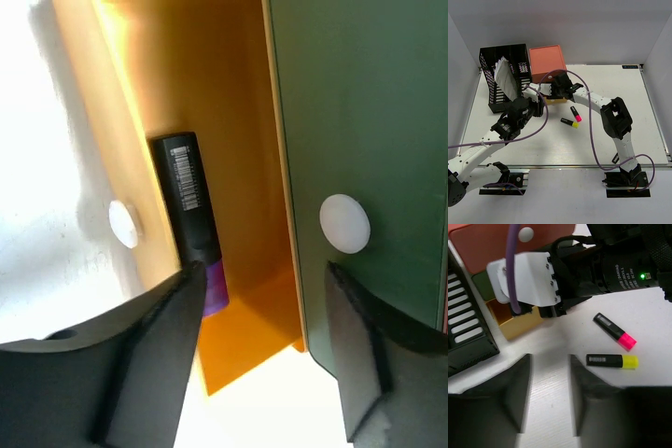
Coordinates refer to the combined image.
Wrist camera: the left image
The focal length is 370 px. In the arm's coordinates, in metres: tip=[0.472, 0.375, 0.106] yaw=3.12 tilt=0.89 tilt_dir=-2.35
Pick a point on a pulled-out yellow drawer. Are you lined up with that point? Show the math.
Pulled-out yellow drawer: pixel (234, 123)
Where the gripper would land, going straight down: (192, 233)
Gap right in the image ~ 0.038 m
Gap up in the image ~ 0.057 m
Image right, in the arm's axes = (cos(yaw), sin(yaw)) = (cos(3.12), sin(3.12)) = (-1.000, 0.022)
Image up, in the arm's axes = (-sin(yaw), cos(yaw)) = (-0.022, -1.000)
Move = gap right * image right + gap up * image up = 0.038 * (-1.000, 0.022) + 0.057 * (-0.022, -1.000) = (-0.039, -0.056) m
New position = tip + move = (0.472, 0.375) + (-0.039, -0.056) = (0.433, 0.319) m
Length of the move = sqrt((-0.039)**2 + (-0.056)**2) = 0.068 m
Lined up (within 0.02 m)? 0.068 >= 0.02, so no
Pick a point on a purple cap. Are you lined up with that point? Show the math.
Purple cap: pixel (216, 288)
Where the gripper would land, going straight down: (192, 233)
Gap right in the image ~ 0.012 m
Gap up in the image ~ -0.036 m
Image right, in the arm's axes = (cos(yaw), sin(yaw)) = (cos(3.12), sin(3.12)) = (-1.000, 0.022)
Image up, in the arm's axes = (-sin(yaw), cos(yaw)) = (-0.022, -1.000)
Move = gap right * image right + gap up * image up = 0.012 * (-1.000, 0.022) + (-0.036) * (-0.022, -1.000) = (-0.011, 0.036) m
New position = tip + move = (0.472, 0.375) + (-0.011, 0.036) = (0.461, 0.411) m
Length of the move = sqrt((-0.011)**2 + 0.036**2) = 0.038 m
Lined up (within 0.02 m)? 0.038 >= 0.02, so no
